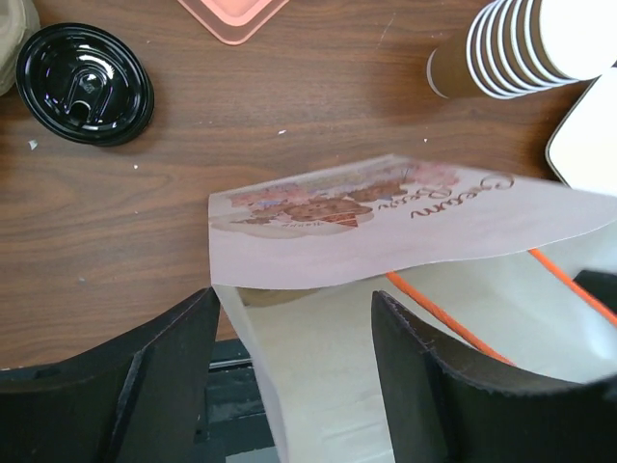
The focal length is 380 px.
1. What is the fingertip distance to the black lid? Roughly is fine.
Around 277 mm
